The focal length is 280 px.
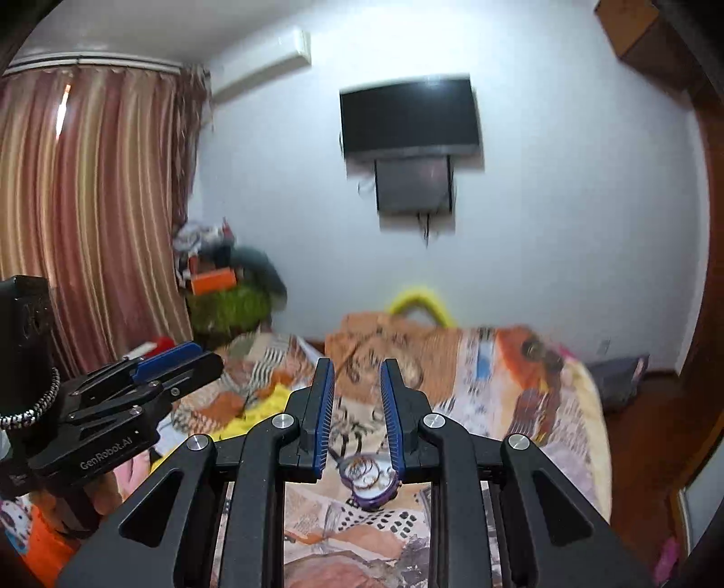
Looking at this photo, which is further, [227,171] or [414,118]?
[227,171]

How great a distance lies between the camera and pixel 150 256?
149.0 centimetres

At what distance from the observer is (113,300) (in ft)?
4.21

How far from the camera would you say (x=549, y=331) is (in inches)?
50.51

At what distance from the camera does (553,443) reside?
0.38 metres

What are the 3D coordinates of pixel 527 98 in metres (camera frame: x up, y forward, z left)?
(1.039, 0.951, -0.905)

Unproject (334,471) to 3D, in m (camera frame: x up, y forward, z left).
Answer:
(-0.299, 0.417, 0.031)

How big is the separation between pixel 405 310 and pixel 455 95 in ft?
3.98

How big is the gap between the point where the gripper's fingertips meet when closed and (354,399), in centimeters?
58.7

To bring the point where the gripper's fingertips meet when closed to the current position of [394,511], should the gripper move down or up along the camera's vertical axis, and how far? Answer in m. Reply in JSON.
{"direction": "down", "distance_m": 0.257}

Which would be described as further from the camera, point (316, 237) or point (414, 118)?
point (316, 237)

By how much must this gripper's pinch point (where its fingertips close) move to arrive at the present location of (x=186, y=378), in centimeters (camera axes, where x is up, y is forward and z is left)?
(-0.8, 0.3, 9.5)

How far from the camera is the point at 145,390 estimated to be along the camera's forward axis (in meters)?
0.11

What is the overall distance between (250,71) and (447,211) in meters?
1.59

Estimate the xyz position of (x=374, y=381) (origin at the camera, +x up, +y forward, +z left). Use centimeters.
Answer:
(-21.3, 69.7, -5.6)

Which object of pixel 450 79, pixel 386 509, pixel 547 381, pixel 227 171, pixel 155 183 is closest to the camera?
pixel 386 509

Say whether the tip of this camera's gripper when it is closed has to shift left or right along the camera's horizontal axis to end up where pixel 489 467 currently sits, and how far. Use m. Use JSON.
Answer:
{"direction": "right", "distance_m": 0.037}

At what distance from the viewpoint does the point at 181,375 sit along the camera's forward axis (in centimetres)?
13.3

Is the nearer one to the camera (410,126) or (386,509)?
(386,509)

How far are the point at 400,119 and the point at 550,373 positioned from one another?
1303mm

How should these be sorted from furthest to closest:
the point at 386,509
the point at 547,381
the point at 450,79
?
the point at 450,79
the point at 547,381
the point at 386,509

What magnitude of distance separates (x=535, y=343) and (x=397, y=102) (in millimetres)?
1279

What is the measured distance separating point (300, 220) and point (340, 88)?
2.885 ft

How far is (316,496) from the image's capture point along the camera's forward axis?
14.32 inches

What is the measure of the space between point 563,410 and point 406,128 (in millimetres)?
1359

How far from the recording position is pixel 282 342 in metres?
1.20

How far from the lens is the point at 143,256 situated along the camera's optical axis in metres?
1.45
